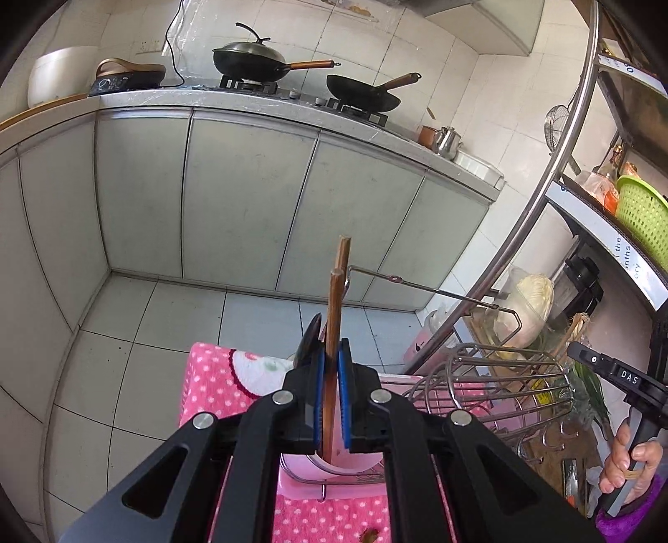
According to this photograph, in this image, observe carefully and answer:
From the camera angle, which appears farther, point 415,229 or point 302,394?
point 415,229

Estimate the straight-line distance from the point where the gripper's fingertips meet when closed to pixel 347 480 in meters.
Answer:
0.20

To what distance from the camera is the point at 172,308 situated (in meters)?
0.88

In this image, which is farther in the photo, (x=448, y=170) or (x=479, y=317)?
(x=448, y=170)

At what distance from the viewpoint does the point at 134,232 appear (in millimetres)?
747

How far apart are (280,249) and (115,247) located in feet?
2.33

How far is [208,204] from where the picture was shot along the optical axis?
756 mm

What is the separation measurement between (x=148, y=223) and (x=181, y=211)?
15.2cm

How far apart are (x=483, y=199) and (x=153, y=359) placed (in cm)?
140.6

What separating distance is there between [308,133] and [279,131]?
87 millimetres

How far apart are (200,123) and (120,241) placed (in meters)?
0.57

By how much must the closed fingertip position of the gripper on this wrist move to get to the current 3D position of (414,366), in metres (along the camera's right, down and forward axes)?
(0.248, 0.215, 0.590)

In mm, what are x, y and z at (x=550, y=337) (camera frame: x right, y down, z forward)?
(516, 127, 435)

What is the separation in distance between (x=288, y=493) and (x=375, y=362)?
0.88 meters

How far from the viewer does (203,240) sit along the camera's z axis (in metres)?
0.84

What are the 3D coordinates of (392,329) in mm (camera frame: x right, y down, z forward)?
(295, 226, 1222)

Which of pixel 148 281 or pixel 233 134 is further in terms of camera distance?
pixel 148 281

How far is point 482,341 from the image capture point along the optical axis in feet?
1.65

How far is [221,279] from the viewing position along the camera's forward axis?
0.98 meters

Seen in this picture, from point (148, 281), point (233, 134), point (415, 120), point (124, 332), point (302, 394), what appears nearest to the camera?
point (302, 394)

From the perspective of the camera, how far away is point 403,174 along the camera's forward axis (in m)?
0.80

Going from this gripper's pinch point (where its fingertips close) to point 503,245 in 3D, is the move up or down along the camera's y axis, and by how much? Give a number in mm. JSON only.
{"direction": "up", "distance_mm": 118}

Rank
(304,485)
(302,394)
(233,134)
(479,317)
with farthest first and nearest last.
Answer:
(233,134) → (479,317) → (304,485) → (302,394)

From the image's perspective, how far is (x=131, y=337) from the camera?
715mm

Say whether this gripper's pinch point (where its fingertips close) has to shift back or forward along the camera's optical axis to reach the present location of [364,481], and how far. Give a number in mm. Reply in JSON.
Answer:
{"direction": "forward", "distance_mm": 92}

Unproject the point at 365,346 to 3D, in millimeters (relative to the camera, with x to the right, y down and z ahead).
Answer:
(143, 272, 1092)

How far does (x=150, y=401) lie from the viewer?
59.2 centimetres
